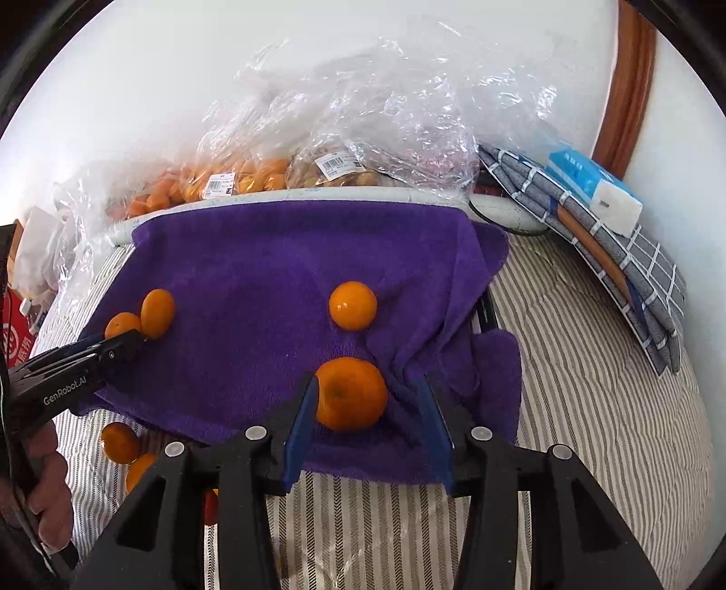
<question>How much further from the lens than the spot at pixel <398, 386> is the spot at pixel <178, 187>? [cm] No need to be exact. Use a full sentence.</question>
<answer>With the spot at pixel <398, 386> set to zero depth, the spot at pixel <178, 187> sits at 16 cm.</answer>
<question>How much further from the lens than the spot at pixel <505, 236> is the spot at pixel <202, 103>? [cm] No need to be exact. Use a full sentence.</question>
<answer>With the spot at pixel <505, 236> set to zero depth, the spot at pixel <202, 103> sits at 5 cm.</answer>
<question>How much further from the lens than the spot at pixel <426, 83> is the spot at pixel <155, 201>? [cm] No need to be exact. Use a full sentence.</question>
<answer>With the spot at pixel <426, 83> set to zero depth, the spot at pixel <155, 201> sits at 8 cm.</answer>
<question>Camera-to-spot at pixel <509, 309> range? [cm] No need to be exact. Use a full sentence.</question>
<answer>Judging by eye, the spot at pixel <509, 309> is 21 cm from the camera.</answer>
